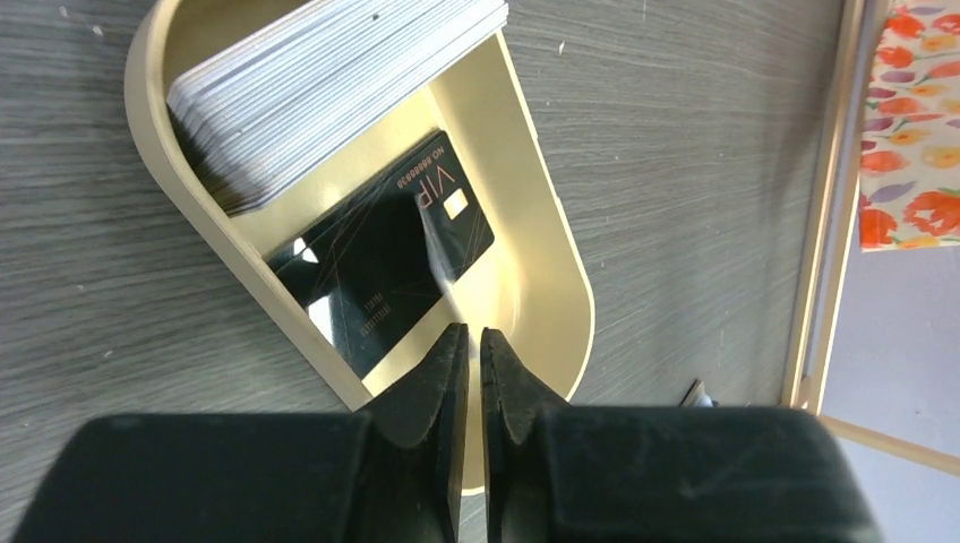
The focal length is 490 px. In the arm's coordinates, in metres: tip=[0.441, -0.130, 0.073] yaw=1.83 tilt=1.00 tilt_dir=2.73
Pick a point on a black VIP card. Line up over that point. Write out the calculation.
Black VIP card: pixel (351, 268)
Spot straight below the gripper: (387, 308)
Gap right in the image ≈ -0.014 m
Gap up in the image ≈ 0.017 m
Image right, in the arm's axes = (cos(yaw), sin(yaw)) = (cos(1.83), sin(1.83)) = (-0.256, 0.967)
Image up, in the arm's axes = (-sin(yaw), cos(yaw)) = (-0.967, -0.256)
Move = gap right × image right + gap up × image up = -0.014 × (-0.256, 0.967) + 0.017 × (-0.967, -0.256) = (-0.013, -0.018) m
Target = tip + move = (0.441, -0.130) + (-0.013, -0.018) = (0.428, -0.148) m
Length of the move = √((-0.013)² + (-0.018)²) = 0.022 m
Already lined up (within 0.02 m)? 0.022 ≥ 0.02, so no
